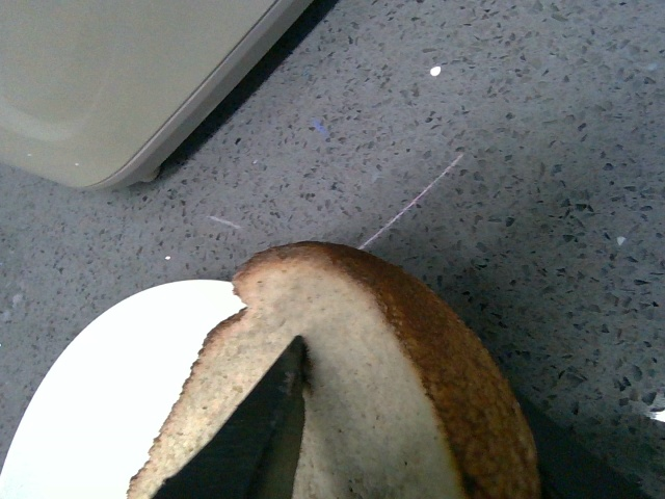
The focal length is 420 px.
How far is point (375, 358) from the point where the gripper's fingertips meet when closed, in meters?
0.027

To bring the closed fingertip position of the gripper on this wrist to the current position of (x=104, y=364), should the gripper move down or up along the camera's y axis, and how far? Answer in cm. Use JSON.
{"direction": "down", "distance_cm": 2.2}

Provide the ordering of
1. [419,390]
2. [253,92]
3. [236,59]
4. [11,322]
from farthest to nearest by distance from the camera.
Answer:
[11,322], [253,92], [236,59], [419,390]

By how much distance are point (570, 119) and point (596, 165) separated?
0.052 ft

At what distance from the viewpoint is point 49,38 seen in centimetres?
11.6

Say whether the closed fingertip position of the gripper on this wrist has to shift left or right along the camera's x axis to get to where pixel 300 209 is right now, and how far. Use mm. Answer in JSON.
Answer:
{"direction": "left", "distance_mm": 20}

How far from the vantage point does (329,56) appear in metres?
0.158

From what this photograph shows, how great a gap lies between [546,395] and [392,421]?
0.058m

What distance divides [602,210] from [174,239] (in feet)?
0.509

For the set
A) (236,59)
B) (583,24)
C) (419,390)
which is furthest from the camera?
(236,59)

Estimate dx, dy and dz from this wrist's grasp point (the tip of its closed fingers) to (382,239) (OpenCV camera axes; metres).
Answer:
(0.008, -0.027, 0.033)

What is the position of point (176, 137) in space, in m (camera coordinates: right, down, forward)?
(-0.063, -0.047, 0.164)

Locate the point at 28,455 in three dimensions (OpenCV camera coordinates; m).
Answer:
(-0.127, 0.084, 0.171)

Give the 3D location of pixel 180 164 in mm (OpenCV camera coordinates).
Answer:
(-68, -40, 184)

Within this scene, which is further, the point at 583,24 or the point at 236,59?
the point at 236,59

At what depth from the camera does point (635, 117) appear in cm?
10.8

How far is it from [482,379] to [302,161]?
0.358ft

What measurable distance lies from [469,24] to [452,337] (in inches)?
4.47

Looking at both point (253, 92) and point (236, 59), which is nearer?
point (236, 59)

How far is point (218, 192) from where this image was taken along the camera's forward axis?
17.0 centimetres

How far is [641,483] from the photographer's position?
9.3 cm

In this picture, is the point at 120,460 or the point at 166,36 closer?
the point at 166,36

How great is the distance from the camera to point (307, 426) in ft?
0.303

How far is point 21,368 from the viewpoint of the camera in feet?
0.683

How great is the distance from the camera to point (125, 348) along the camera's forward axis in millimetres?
162

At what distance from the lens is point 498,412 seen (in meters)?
0.064

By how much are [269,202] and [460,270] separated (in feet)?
0.248
